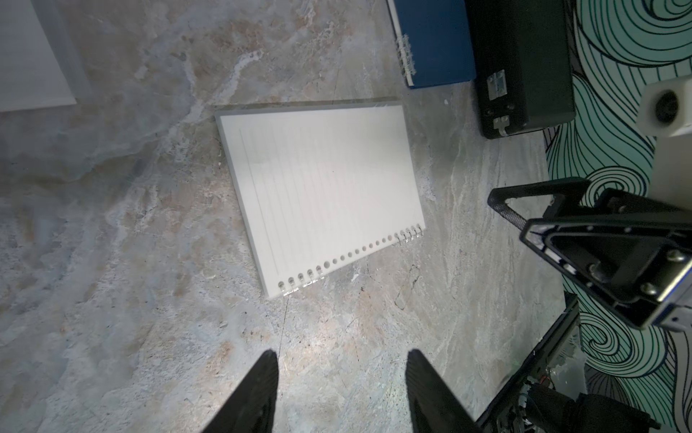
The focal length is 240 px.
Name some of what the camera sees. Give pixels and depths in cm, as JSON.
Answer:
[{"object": "black hard case", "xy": [519, 64], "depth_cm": 34.0}]

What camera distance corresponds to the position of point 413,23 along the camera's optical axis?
0.32 m

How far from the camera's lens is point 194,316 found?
0.19 m

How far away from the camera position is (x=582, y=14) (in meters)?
0.46

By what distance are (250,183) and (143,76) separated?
0.10 meters

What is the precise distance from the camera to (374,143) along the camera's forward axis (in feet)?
0.93

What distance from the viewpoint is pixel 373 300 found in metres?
0.28

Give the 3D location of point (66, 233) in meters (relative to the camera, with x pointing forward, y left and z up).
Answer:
(0.160, 0.182, -0.008)

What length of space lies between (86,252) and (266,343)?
0.15 metres

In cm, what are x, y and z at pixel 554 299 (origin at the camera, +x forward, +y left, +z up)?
(52.8, -46.5, -16.2)

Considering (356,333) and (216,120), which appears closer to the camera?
(216,120)

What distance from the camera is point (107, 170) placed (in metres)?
0.17

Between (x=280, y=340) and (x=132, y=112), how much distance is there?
0.685 ft

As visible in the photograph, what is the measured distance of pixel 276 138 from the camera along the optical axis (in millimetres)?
227

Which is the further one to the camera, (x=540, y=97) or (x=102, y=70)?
(x=540, y=97)

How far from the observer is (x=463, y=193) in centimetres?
37.0

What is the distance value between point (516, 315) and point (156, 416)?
53.2cm

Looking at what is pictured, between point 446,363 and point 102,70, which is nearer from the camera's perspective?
point 102,70
